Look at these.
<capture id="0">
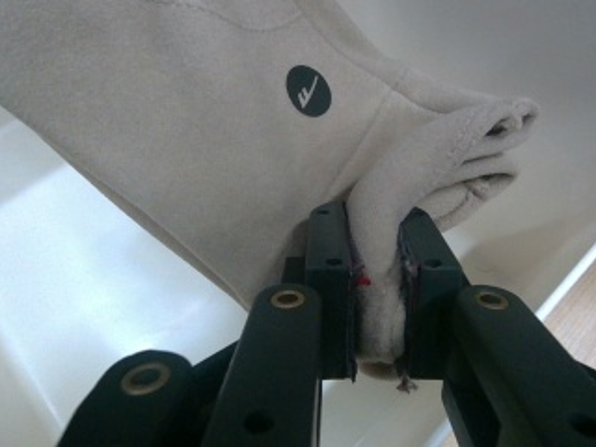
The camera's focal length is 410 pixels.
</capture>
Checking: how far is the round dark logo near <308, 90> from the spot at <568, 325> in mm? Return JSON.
{"answer_mm": 169}
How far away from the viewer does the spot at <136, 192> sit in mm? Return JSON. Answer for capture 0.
{"answer_mm": 116}
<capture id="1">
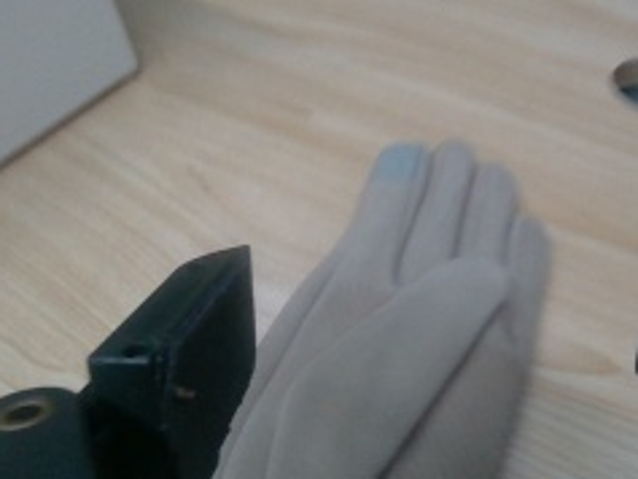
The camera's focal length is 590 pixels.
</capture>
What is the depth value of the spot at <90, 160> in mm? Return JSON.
{"answer_mm": 278}
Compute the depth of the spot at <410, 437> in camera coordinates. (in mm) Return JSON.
{"answer_mm": 174}
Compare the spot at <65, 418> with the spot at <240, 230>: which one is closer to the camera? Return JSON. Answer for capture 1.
{"answer": "spot at <65, 418>"}
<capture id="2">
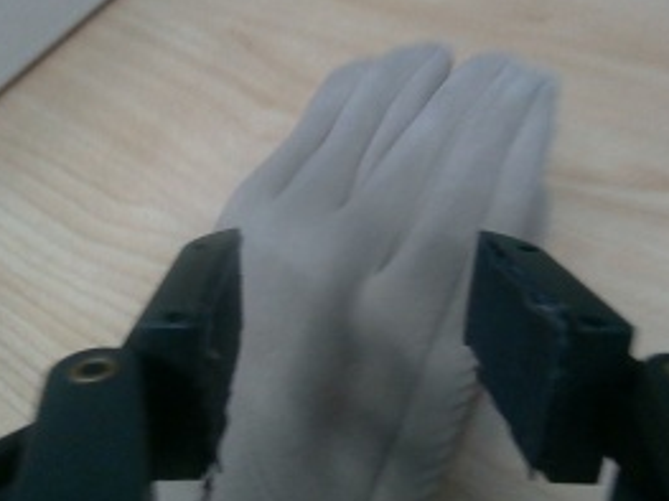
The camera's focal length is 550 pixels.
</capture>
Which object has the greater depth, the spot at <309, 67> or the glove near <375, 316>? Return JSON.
{"answer": "spot at <309, 67>"}
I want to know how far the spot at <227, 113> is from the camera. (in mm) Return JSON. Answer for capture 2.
{"answer_mm": 224}
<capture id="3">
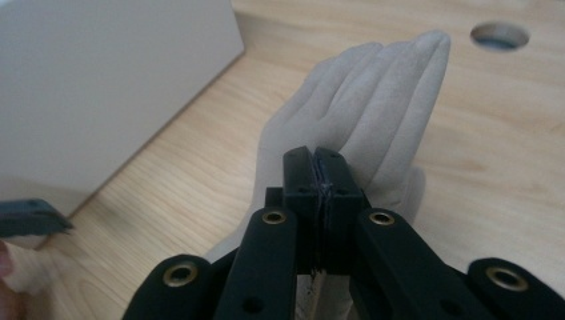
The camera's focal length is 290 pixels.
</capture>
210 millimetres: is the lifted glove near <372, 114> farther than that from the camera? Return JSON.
{"answer": false}
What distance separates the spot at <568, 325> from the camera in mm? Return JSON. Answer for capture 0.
{"answer_mm": 189}
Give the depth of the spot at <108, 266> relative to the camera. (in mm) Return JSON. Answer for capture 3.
{"answer_mm": 214}
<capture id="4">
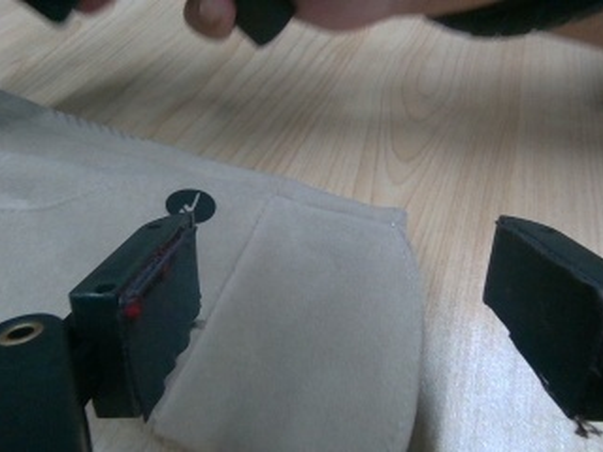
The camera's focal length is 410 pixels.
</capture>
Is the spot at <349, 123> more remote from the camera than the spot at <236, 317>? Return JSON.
{"answer": true}
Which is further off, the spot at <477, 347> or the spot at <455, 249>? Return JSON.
{"answer": "spot at <455, 249>"}
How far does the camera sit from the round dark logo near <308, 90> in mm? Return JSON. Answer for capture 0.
{"answer_mm": 145}
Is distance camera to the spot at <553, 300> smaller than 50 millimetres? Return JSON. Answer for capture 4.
{"answer": false}
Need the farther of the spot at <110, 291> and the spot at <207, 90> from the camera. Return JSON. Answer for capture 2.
{"answer": "spot at <207, 90>"}
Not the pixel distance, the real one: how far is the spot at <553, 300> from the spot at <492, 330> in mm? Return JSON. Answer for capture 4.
{"answer_mm": 62}
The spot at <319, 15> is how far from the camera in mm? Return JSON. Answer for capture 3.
{"answer_mm": 363}
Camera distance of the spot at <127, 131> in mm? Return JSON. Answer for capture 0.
{"answer_mm": 115}
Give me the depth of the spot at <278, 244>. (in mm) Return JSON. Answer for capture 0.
{"answer_mm": 135}
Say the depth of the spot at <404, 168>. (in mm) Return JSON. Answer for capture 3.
{"answer_mm": 124}
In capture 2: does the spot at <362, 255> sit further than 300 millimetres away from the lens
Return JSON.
{"answer": false}
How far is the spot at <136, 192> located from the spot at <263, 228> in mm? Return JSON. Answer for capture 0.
{"answer_mm": 39}
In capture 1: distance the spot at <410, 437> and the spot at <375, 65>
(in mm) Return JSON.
{"answer_mm": 200}
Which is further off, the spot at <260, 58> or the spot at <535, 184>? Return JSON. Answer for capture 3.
{"answer": "spot at <260, 58>"}
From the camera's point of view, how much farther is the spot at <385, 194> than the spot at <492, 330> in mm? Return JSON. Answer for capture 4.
{"answer_mm": 37}
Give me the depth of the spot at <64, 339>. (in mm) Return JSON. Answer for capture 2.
{"answer_mm": 176}
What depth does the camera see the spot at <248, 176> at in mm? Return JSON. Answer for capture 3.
{"answer_mm": 241}
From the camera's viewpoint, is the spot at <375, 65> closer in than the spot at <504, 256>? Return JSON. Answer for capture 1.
{"answer": false}
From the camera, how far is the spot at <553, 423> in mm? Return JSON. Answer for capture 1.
{"answer_mm": 173}
